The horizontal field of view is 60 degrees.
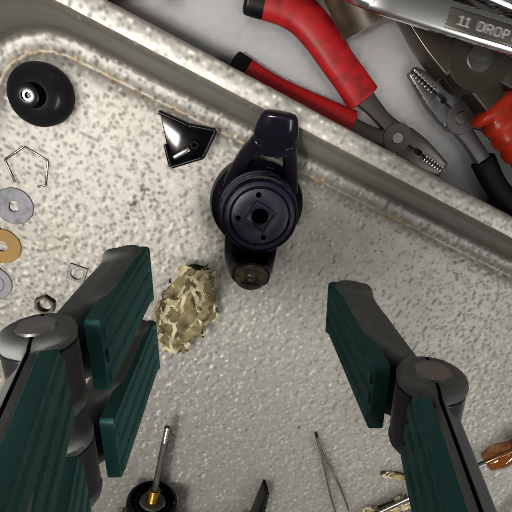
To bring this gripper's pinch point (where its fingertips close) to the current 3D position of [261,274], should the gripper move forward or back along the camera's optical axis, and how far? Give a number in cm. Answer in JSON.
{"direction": "forward", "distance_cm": 5.7}

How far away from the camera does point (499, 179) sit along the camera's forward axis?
0.206 meters

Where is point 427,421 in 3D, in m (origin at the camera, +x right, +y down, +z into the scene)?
(0.032, 0.031, 0.083)

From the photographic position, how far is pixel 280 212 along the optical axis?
18.6 cm

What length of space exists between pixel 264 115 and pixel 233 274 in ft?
0.219

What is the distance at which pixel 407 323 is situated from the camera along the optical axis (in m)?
0.240

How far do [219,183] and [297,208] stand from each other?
0.123 feet

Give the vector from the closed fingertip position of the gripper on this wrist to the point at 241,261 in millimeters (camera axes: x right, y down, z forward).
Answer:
(-2, -21, 64)

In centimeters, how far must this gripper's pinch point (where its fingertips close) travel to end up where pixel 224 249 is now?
8.1

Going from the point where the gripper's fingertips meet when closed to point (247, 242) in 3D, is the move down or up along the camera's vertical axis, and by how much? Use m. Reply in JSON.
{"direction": "up", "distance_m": 0.029}

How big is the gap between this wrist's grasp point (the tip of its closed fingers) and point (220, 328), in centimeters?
10.7

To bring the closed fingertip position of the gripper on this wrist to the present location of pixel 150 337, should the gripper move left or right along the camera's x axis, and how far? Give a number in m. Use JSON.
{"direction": "left", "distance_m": 0.029}

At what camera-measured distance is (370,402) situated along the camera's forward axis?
104mm

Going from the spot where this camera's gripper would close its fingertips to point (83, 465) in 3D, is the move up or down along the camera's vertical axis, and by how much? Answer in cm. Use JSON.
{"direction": "down", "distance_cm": 2.1}

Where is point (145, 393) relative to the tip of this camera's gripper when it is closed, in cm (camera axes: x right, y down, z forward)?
(-2.9, 1.8, 0.1)

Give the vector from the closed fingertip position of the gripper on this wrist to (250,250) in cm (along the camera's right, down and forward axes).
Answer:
(0.2, -2.5, 6.0)

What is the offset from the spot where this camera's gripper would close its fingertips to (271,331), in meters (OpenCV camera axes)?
(0.012, 0.018, 0.107)

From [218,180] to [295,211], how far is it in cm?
3.9

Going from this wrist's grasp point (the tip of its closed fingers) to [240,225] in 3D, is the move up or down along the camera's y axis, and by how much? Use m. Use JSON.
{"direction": "up", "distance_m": 0.036}

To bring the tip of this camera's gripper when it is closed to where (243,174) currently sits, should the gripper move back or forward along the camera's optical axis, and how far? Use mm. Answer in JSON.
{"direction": "forward", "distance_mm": 59}
